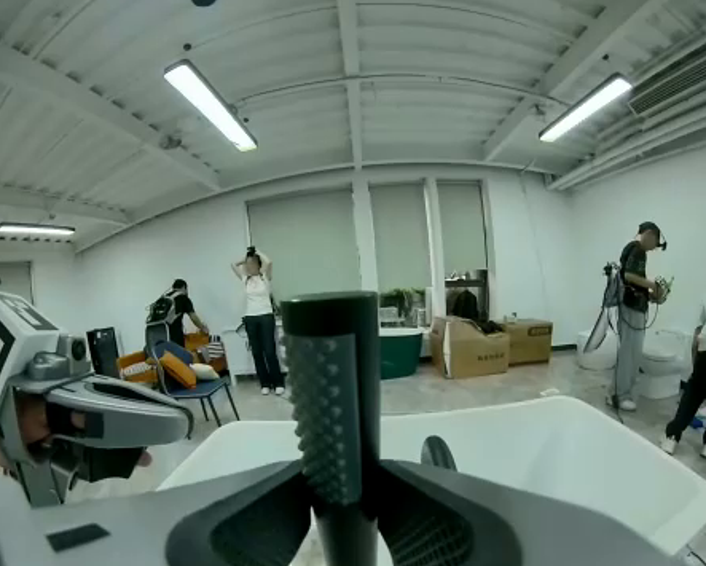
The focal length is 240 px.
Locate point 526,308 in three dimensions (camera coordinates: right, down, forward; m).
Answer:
(2.438, 0.258, 2.986)

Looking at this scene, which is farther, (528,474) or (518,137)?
(518,137)

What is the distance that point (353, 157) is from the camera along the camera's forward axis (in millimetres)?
2920

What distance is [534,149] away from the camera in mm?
2699

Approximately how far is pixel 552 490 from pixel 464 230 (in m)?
3.189

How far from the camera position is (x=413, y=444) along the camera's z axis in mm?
697

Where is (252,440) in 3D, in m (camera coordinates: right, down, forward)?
(-0.377, 0.566, 0.724)

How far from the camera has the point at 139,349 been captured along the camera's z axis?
10.390ft

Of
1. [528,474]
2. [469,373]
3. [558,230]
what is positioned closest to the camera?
[528,474]

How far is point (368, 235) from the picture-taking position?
3.159 m

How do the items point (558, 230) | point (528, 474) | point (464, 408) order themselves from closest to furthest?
point (528, 474)
point (464, 408)
point (558, 230)

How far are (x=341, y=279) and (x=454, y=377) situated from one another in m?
1.871

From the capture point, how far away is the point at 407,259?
3258 mm

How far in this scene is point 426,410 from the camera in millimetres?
1795

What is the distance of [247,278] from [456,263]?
2664mm

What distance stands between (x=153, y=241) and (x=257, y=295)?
2.322m

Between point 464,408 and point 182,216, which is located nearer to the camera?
point 464,408

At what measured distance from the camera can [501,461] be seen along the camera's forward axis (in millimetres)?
653

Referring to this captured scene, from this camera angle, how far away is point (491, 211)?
3.079 metres

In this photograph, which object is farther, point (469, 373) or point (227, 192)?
point (227, 192)

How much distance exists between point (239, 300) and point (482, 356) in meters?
3.123

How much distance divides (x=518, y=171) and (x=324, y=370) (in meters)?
4.204

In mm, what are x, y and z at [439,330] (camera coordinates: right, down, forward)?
(971, 513, 2592)
